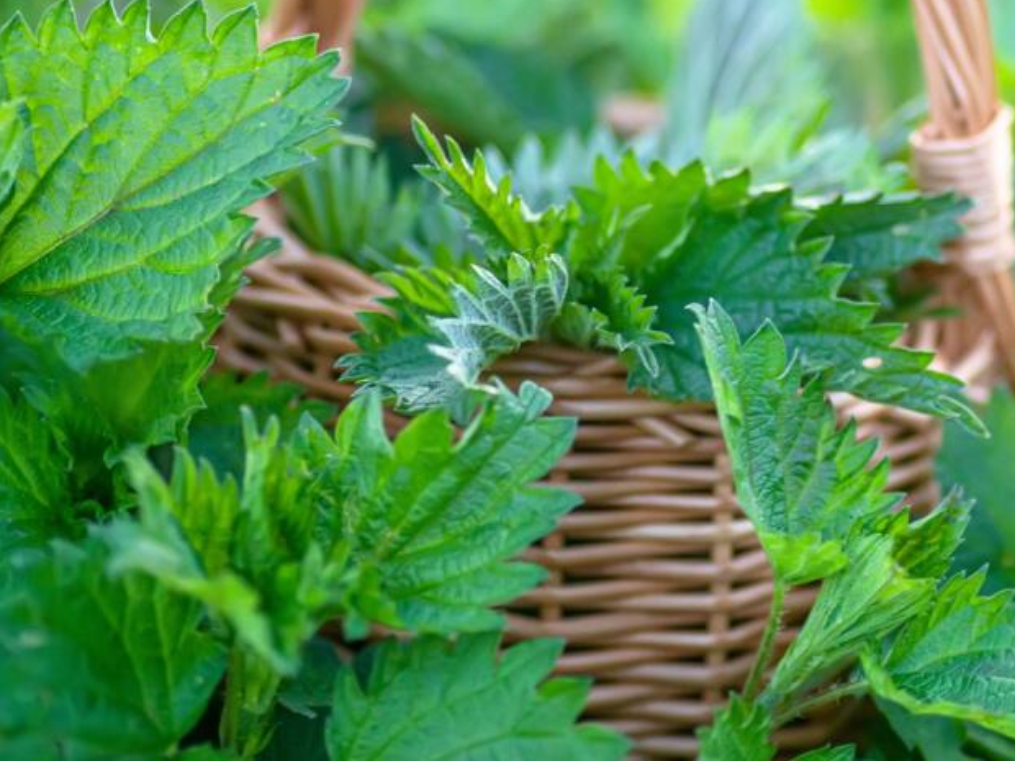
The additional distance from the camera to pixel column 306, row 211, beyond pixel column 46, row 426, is 7.7cm.
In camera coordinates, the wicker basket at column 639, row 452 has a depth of 50.9cm.
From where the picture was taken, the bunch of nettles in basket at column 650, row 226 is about 51.8cm away.
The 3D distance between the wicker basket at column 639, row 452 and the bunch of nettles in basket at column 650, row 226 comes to 5.2cm.
